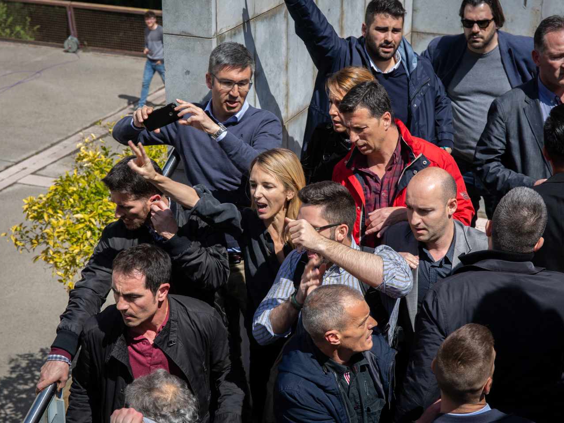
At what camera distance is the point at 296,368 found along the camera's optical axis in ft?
10.3

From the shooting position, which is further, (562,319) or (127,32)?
(127,32)

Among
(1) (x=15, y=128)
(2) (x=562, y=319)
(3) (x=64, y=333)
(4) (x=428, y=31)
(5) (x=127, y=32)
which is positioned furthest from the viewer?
(5) (x=127, y=32)

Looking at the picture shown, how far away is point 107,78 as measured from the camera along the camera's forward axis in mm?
15784

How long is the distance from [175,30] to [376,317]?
260cm

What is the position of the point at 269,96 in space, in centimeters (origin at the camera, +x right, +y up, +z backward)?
(-10, 93, -589)

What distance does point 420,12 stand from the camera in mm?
7995

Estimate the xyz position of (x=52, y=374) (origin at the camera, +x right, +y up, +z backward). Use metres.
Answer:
(-1.15, -0.82, -3.69)

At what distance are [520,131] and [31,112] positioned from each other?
11.4 metres

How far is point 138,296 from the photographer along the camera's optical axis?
354cm

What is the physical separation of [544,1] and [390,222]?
4563 mm

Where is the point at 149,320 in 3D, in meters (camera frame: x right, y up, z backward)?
(-0.66, -0.55, -3.66)

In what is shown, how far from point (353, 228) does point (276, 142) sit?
3.92 feet

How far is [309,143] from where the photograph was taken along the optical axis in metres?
4.95

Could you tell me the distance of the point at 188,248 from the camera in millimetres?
3791

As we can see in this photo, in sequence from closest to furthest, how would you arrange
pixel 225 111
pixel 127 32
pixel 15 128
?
pixel 225 111, pixel 15 128, pixel 127 32

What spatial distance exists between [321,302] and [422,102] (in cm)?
253

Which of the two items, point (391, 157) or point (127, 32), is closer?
point (391, 157)

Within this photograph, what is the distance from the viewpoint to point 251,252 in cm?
402

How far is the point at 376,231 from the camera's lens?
4.03 meters

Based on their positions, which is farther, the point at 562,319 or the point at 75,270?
the point at 75,270

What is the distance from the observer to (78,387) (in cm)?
381

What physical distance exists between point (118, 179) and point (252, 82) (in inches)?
74.3
